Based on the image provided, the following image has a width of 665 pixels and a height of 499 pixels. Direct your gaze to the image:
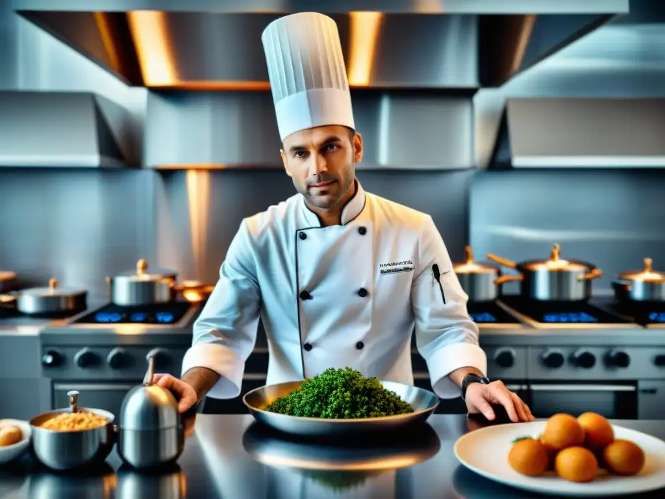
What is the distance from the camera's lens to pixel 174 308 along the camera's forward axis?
3287mm

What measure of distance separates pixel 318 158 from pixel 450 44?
147cm

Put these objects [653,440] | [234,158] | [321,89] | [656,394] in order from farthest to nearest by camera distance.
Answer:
[234,158] → [656,394] → [321,89] → [653,440]

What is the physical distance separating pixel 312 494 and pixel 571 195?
284 cm

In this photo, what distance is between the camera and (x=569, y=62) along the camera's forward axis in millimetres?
3619

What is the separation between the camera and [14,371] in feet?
9.66

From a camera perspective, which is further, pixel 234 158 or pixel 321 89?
pixel 234 158

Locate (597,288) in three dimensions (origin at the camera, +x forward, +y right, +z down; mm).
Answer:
(3699, 1378, 205)

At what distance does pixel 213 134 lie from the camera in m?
3.49

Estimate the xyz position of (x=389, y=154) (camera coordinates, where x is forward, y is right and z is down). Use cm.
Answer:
(347, 28, -46)

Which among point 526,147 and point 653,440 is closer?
point 653,440

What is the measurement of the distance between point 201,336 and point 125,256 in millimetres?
1803

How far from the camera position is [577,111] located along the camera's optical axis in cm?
346

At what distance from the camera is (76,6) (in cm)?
248

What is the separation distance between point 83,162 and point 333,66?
1.66 metres

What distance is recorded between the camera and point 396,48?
3.04m

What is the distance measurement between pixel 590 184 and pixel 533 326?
1.08 meters

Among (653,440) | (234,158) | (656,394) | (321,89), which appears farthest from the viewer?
(234,158)

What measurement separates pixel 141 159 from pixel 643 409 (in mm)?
2627

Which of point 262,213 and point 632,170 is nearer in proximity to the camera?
point 262,213

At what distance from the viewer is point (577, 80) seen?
3.62 m

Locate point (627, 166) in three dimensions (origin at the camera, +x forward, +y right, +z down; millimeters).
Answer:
(3365, 1398, -395)

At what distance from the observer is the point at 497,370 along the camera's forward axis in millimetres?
2914
